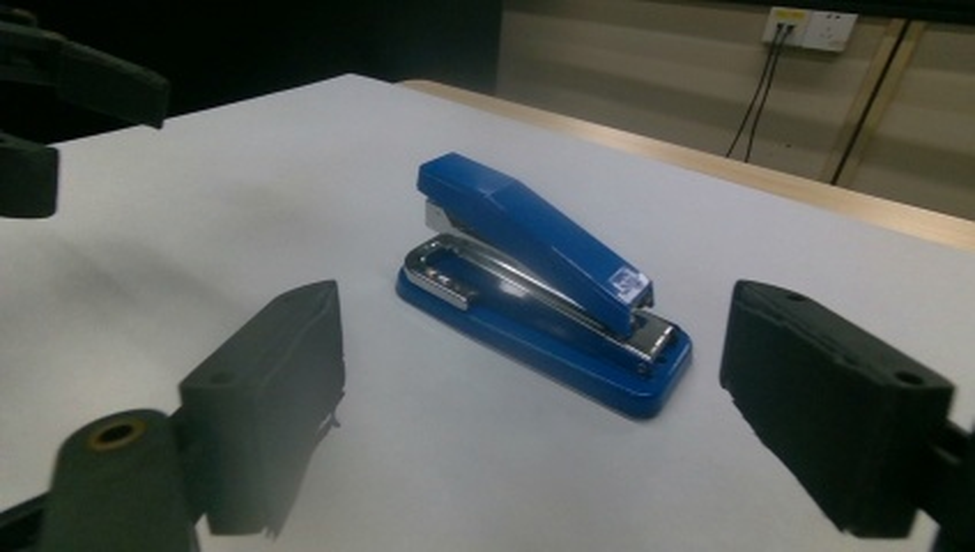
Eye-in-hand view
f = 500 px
Please work out how wide the blue stapler is. Approximately 5.9 centimeters
Check the length of the blue stapler. Approximately 12.7 centimeters
Tell me the distance between the camera and the blue stapler. Approximately 21.2 centimeters
